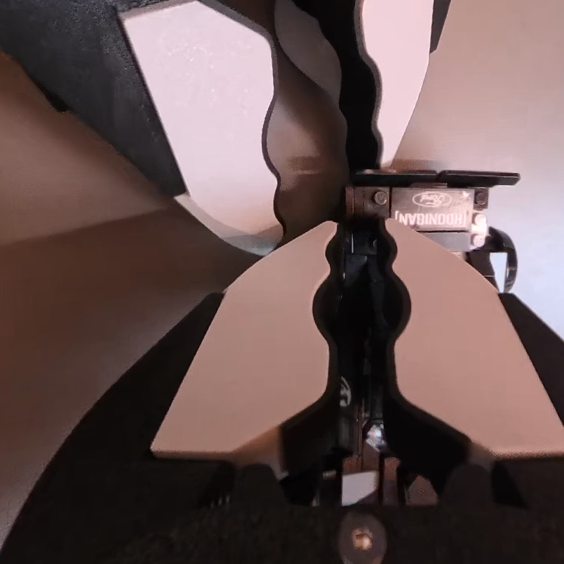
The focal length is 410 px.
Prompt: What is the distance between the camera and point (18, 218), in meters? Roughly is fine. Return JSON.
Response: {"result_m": 0.17}

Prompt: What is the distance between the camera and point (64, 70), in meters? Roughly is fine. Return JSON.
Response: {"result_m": 0.07}

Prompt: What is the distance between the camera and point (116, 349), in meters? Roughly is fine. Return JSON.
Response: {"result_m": 0.18}

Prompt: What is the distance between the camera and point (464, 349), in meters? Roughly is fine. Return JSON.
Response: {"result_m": 0.08}

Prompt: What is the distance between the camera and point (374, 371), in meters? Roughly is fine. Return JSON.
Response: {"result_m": 0.14}

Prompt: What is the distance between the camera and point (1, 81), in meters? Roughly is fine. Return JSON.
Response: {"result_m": 0.15}

